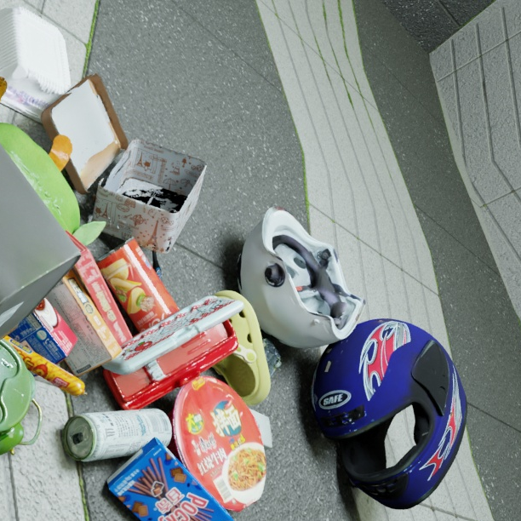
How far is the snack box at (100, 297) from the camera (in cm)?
101.3
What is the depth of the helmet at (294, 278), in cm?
138.8
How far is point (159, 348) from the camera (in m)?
0.995
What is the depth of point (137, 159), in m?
1.111
